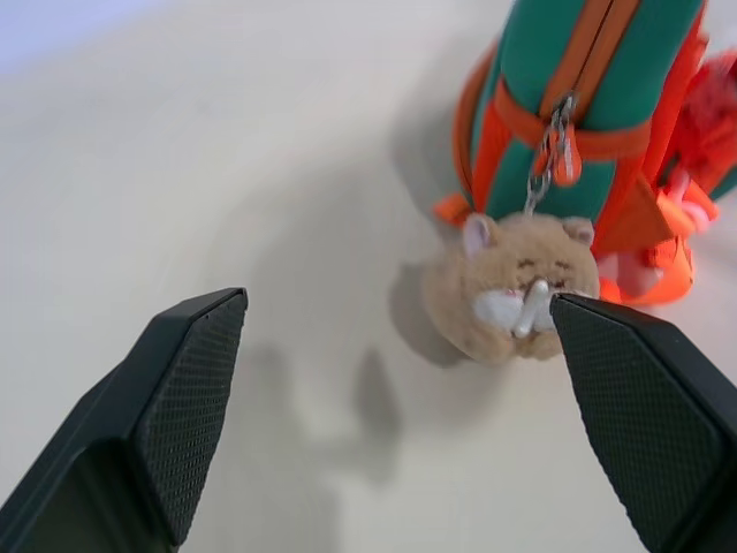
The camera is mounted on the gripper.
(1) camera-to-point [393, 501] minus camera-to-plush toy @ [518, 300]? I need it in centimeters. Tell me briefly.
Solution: 3.4 cm behind.
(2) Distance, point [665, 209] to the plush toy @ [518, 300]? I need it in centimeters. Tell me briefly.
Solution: approx 10.7 cm
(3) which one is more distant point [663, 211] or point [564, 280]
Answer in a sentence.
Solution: The more distant is point [663, 211].
